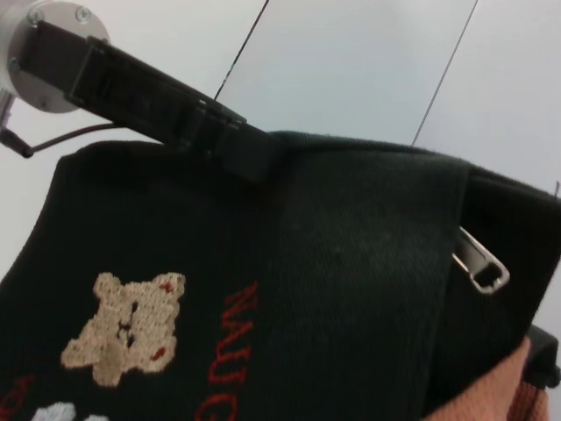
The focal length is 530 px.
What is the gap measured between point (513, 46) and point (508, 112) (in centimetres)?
9.7

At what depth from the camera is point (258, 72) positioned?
84.4 cm

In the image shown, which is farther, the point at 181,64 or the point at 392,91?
the point at 181,64

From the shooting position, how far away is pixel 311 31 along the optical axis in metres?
0.833

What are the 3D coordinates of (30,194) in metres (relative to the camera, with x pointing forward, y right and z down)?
(0.733, -0.350, -0.024)

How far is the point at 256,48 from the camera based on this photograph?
33.92 inches

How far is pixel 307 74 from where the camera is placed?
797 mm

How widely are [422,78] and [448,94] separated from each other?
0.047m

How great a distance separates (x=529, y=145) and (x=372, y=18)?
32.3 centimetres

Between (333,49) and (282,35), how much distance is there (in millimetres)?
106

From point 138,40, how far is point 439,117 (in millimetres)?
452

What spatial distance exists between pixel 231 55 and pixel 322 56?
15.7cm

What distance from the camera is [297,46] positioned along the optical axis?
0.831m

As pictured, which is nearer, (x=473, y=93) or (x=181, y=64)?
(x=473, y=93)

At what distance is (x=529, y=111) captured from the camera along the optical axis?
59.8 centimetres

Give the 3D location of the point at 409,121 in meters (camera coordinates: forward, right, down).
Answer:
(0.672, 0.156, -0.114)

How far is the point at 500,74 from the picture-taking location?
0.638 metres

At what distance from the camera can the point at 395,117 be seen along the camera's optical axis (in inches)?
26.95

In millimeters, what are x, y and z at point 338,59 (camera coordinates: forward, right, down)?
(780, 77, -224)

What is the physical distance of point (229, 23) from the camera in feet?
2.858
